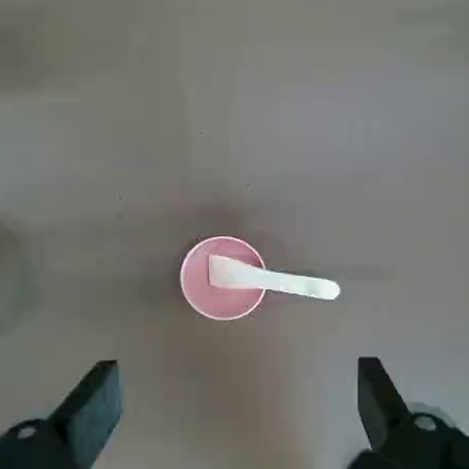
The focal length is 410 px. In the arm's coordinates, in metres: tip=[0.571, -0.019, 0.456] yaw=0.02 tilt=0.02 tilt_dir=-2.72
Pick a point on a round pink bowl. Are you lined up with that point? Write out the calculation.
Round pink bowl: at (219, 304)
Going straight down, the gripper lands at: (266, 218)
Gap right in the image ≈ -0.066 m
Gap up in the image ≈ -0.121 m
Image right, in the arm's axes = (cos(yaw), sin(yaw)) = (cos(0.02), sin(0.02)) = (1.000, 0.020)
Image up, in the arm's axes = (-sin(yaw), cos(yaw)) = (-0.020, 1.000)
Move = gap right × image right + gap up × image up = -0.066 × (1.000, 0.020) + (-0.121) × (-0.020, 1.000) = (-0.064, -0.122) m
New position = tip + move = (0.571, -0.019) + (-0.064, -0.122) = (0.507, -0.141) m
Distance to move = √((-0.064)² + (-0.122)²) = 0.138 m
Lined up (within 0.02 m)? 0.138 ≥ 0.02, so no
